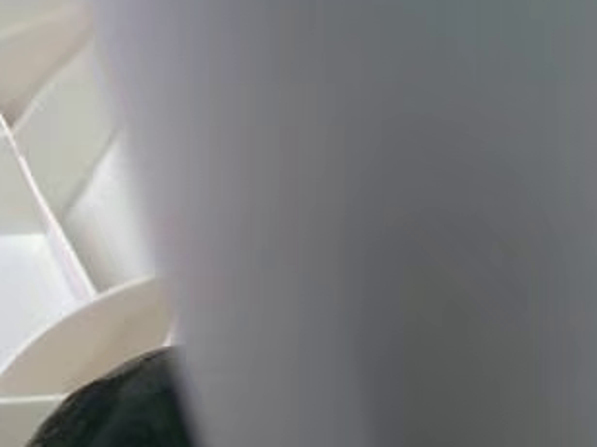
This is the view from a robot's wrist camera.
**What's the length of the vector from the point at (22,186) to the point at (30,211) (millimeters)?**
Roughly 9 millimeters.

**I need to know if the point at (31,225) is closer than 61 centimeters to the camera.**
yes

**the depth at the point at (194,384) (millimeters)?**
It's roughly 67 millimeters from the lens.

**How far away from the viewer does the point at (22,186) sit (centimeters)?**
Close to 27.0 centimeters.

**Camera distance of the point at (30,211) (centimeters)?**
Roughly 26.6 centimeters from the viewpoint.

